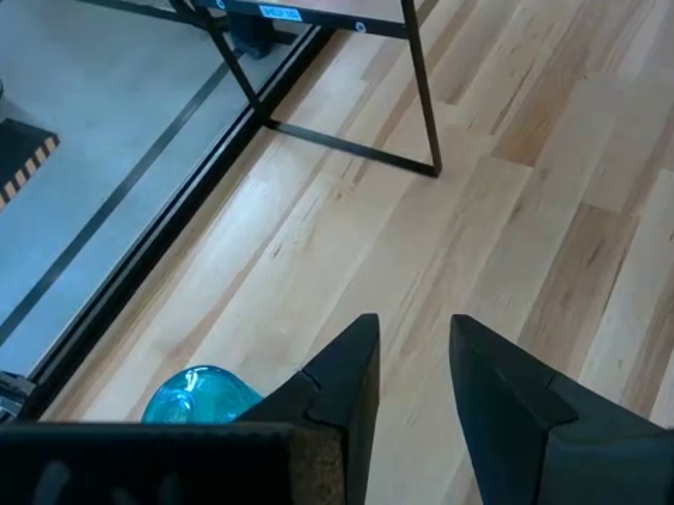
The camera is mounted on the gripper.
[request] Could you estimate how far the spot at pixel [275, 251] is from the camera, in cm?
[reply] About 40.3 cm from the camera.
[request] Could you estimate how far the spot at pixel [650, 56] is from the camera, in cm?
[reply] About 37.3 cm from the camera.
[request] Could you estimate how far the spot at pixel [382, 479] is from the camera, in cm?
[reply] About 28.9 cm from the camera.
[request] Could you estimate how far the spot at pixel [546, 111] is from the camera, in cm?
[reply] About 38.1 cm from the camera.
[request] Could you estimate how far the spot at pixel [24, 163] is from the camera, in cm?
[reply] About 216.6 cm from the camera.
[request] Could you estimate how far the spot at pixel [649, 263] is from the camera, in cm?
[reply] About 29.4 cm from the camera.
